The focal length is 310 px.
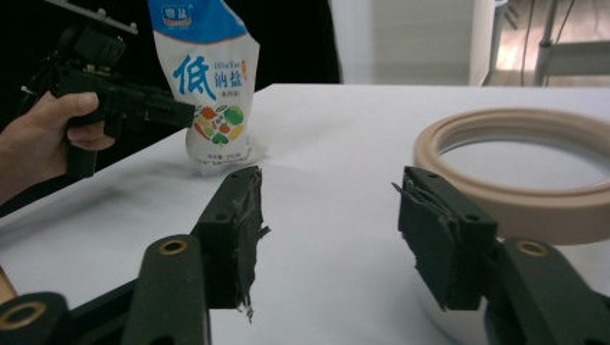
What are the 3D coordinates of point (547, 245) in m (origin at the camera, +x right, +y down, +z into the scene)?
(0.052, 0.016, 0.067)

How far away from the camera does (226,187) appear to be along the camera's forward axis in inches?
3.56

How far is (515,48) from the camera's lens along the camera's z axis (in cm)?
220.2

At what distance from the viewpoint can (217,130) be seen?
1.038ft

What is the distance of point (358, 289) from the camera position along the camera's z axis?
0.193 m

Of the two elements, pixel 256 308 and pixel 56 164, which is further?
pixel 56 164

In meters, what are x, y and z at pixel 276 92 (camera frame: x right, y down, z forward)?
(-0.052, -0.149, 0.586)

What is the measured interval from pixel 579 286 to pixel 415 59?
175.0 cm

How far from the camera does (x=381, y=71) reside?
1716mm

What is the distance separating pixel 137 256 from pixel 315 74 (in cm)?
135.4

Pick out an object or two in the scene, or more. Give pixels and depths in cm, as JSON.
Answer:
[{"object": "jar", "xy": [520, 178], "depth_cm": 25.0}]

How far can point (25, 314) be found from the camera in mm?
52

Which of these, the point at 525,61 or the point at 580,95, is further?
the point at 525,61

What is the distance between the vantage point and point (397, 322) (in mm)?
170

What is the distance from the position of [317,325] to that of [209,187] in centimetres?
20.1

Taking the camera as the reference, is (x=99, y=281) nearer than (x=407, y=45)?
Yes

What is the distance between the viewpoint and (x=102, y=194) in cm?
36.2

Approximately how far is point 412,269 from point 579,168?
172 mm
